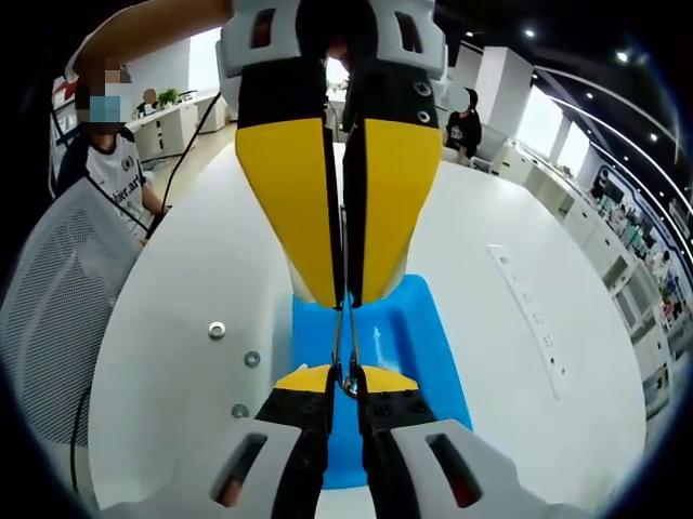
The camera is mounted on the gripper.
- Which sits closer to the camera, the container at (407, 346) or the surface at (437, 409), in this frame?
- The surface at (437, 409), by the look of it.
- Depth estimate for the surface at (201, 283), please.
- Depth: 8.9 inches.
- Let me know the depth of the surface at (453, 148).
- Around 70.3 inches.
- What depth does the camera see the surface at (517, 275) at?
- 12.7 inches, roughly.
